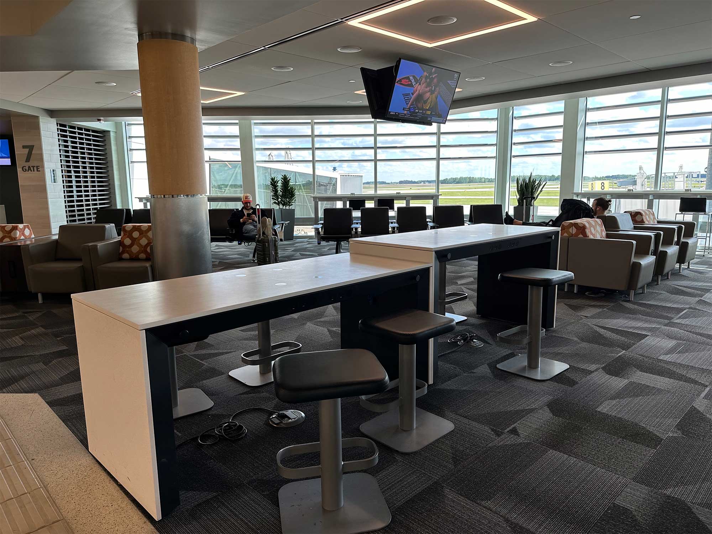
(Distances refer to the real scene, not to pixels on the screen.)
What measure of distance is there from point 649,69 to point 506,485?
24.4 ft

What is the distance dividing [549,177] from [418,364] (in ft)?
32.1

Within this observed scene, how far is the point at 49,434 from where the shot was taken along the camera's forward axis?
2584 mm

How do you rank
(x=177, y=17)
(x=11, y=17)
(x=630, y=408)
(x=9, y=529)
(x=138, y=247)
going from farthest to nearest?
(x=138, y=247) → (x=11, y=17) → (x=177, y=17) → (x=630, y=408) → (x=9, y=529)

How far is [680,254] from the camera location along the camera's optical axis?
666cm

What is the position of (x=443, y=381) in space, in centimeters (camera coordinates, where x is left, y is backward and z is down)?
(-58, -318, 75)

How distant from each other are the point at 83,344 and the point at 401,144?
11089 mm

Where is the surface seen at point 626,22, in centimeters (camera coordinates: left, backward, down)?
(-284, -508, -257)

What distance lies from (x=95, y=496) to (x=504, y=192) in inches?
459

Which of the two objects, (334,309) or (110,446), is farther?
(334,309)

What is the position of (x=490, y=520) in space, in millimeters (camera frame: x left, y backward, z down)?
(-519, -1861, 976)

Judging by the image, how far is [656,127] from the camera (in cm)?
964

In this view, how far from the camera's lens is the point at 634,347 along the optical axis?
375 cm

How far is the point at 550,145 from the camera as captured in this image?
442 inches

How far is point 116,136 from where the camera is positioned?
13.1m

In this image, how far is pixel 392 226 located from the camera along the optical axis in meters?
8.34

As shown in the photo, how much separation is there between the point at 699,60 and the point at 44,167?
1169 cm

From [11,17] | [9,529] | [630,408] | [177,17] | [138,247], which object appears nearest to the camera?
[9,529]

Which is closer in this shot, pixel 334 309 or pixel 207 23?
pixel 207 23

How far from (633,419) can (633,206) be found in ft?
29.3

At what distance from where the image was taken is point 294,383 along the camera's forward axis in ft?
5.35

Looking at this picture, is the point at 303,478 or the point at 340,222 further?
the point at 340,222

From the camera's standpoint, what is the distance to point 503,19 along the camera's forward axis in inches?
196
